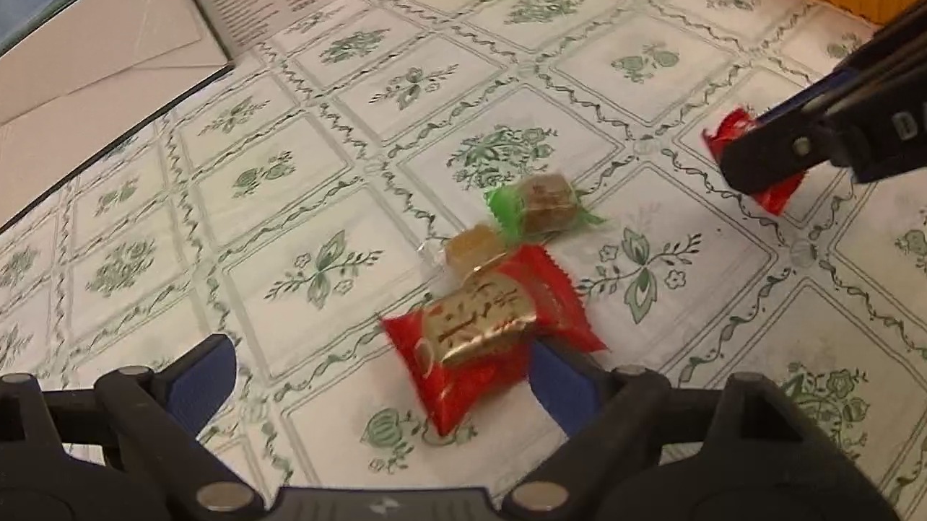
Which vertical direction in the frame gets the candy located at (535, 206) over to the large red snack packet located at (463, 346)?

down

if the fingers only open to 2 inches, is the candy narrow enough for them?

Yep.

